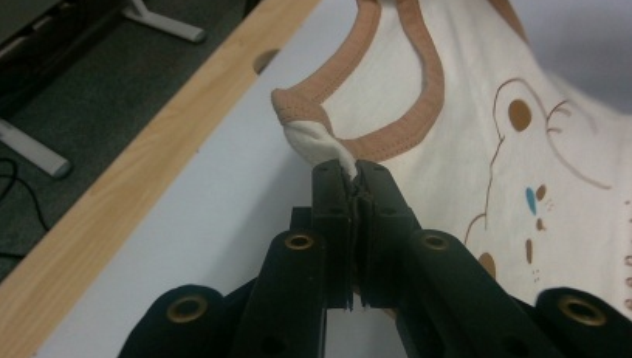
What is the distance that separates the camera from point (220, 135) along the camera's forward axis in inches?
13.09

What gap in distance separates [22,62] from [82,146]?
0.733 m

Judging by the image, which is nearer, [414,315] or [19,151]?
[414,315]

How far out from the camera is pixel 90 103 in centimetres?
137.3

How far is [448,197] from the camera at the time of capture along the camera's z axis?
0.512 ft

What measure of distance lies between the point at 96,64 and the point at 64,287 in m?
1.546

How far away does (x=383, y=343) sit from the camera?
0.726 feet

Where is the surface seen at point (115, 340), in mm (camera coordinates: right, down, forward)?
(-149, 119, 247)

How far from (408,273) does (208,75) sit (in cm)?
40.6

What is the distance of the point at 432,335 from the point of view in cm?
6.1

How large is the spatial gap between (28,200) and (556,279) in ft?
4.899

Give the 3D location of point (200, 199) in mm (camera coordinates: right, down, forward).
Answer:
(-102, 18, 298)

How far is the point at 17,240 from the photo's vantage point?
1.084 m

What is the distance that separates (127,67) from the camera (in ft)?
4.793

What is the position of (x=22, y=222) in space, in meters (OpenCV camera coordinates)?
(-0.983, 0.145, 1.117)

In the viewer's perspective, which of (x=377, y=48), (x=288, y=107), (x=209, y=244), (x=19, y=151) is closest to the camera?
(x=288, y=107)

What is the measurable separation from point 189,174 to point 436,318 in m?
0.292

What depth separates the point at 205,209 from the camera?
29.2cm

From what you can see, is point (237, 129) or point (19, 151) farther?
point (19, 151)

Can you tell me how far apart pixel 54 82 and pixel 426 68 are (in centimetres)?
180.8

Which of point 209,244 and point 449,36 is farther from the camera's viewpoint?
point 209,244

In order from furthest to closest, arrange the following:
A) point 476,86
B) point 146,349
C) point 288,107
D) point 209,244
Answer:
1. point 209,244
2. point 476,86
3. point 288,107
4. point 146,349

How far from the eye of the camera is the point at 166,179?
1.130 ft
